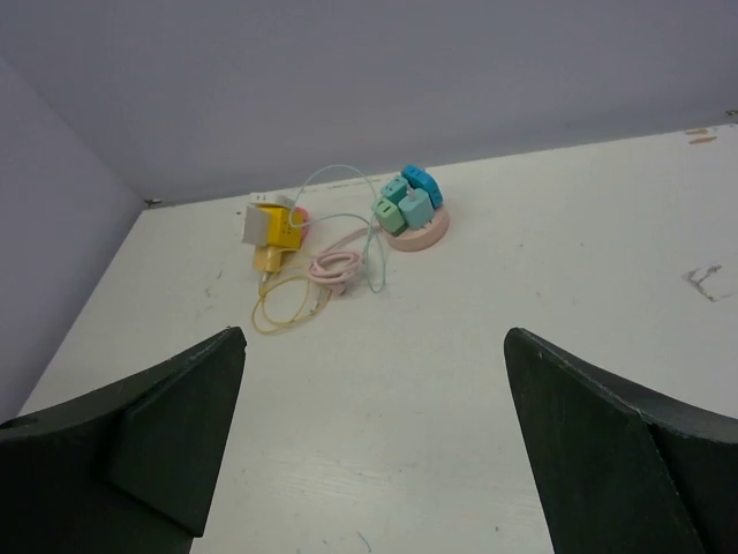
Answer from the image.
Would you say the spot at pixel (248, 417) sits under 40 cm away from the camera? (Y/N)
N.
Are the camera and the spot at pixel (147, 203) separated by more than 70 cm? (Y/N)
Y.
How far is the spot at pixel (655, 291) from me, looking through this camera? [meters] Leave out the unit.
0.513
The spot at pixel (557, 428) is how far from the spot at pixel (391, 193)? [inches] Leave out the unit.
22.3
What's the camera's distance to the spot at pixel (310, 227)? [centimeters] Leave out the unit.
78.1
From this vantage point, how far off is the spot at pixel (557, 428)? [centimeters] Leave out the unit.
10.7
